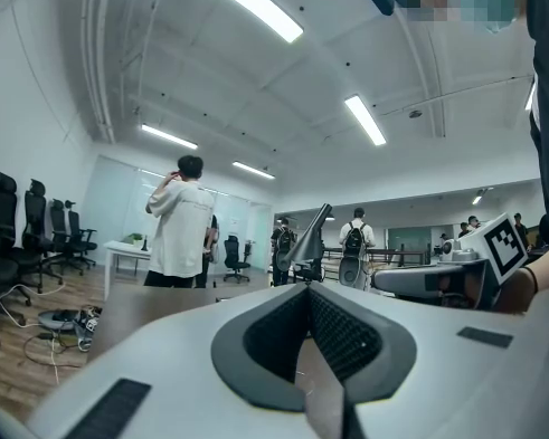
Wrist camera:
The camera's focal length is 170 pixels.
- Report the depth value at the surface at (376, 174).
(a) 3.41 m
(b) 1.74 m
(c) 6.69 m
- a
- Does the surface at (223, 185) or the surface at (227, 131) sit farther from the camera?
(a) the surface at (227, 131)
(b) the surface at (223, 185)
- b
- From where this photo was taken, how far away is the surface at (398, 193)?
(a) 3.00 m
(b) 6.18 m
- a
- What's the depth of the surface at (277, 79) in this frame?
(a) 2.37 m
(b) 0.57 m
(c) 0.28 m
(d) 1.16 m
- a
